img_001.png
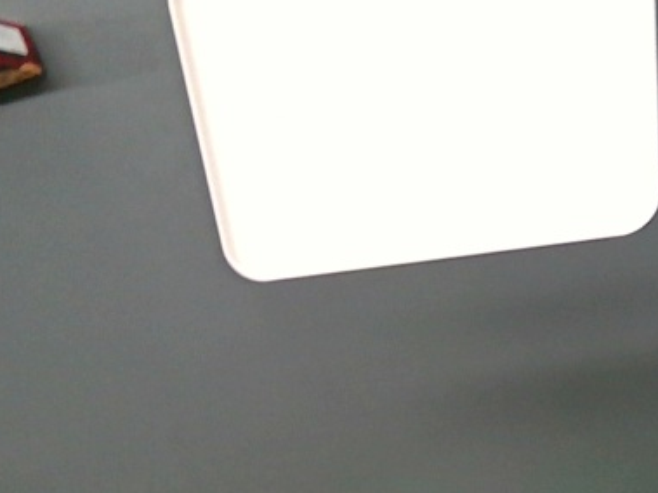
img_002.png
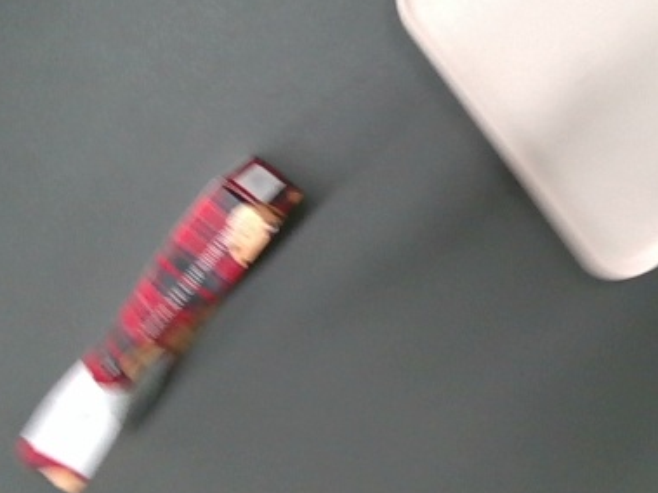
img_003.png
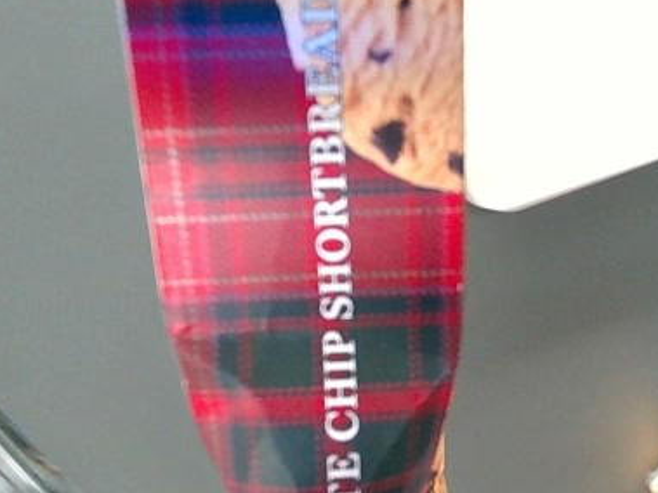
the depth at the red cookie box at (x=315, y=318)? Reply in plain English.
Close to 0.082 meters.
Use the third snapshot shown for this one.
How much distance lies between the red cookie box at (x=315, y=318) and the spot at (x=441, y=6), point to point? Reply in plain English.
About 0.039 meters.
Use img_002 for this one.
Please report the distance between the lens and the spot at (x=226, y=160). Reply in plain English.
Somewhere near 0.465 meters.
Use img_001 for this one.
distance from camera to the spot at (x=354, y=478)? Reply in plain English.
I'd say 0.633 meters.
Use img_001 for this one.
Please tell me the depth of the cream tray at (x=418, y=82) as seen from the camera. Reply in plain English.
The cream tray at (x=418, y=82) sits about 0.562 meters away.
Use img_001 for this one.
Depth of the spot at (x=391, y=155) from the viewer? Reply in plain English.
Roughly 0.577 meters from the viewpoint.
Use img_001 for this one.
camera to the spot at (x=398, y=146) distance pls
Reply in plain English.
It's about 0.574 meters away.
